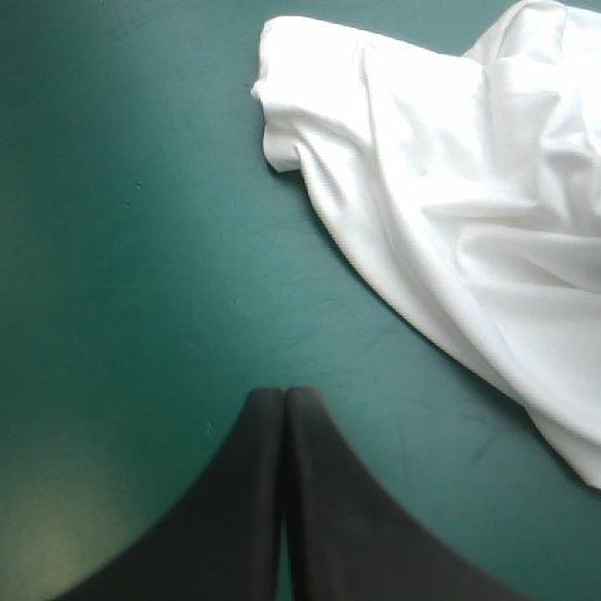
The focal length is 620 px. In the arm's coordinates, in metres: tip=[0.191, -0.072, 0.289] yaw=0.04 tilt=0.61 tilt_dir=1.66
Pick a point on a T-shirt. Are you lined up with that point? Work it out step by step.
T-shirt: at (487, 251)
Spot straight below the gripper: (303, 426)
Offset right in the image ≈ 0.106 m
Offset up in the image ≈ 0.092 m
Image right, in the arm's axes = (cos(yaw), sin(yaw)) = (cos(0.04), sin(0.04)) = (0.999, 0.040)
Image up, in the arm's axes = (-sin(yaw), cos(yaw)) = (-0.040, 0.999)
Move = offset right * image right + offset up * image up = 0.106 * (0.999, 0.040) + 0.092 * (-0.040, 0.999) = (0.102, 0.096) m
Goal = tip + move = (0.191, -0.072) + (0.102, 0.096) = (0.293, 0.024) m
Length of the move = sqrt(0.102^2 + 0.096^2) = 0.140 m
Lined up (within 0.02 m)? 0.140 >= 0.02, so no
